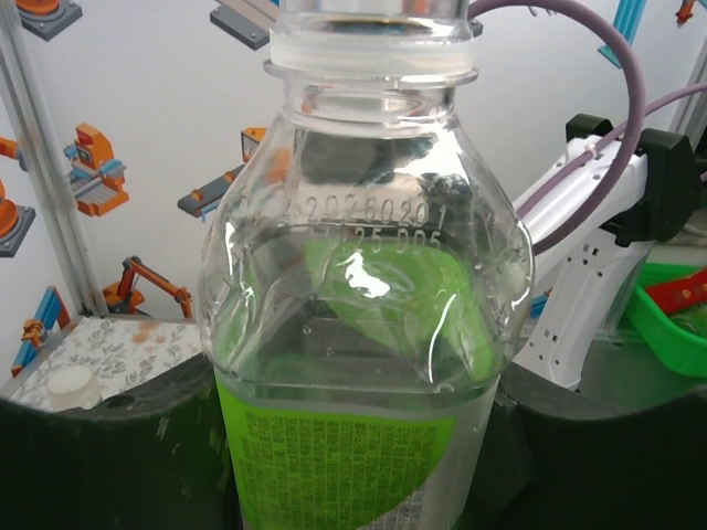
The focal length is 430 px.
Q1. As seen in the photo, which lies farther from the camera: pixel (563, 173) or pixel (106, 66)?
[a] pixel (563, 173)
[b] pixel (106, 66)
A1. b

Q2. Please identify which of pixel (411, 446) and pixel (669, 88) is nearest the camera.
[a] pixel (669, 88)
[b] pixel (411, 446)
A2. b

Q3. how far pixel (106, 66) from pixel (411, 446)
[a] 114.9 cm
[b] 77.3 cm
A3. b

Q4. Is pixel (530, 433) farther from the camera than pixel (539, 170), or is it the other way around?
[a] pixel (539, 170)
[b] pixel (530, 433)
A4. a

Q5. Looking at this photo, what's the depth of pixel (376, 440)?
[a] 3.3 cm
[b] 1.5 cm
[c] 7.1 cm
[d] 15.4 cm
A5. c

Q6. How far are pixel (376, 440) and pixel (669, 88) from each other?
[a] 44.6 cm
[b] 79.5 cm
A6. b

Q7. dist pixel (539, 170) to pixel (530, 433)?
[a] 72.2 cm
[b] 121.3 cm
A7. a

